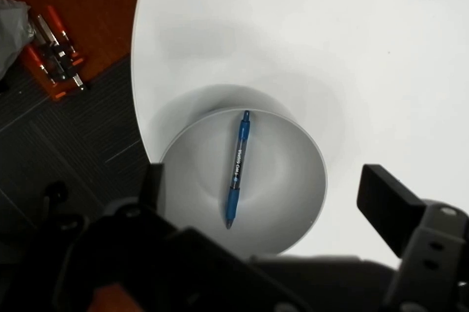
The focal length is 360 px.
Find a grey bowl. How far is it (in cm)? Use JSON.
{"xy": [283, 178], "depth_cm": 40.4}
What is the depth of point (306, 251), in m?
0.46
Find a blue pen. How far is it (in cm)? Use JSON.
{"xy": [243, 128], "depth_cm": 38.2}
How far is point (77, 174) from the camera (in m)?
1.21
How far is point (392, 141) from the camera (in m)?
0.41
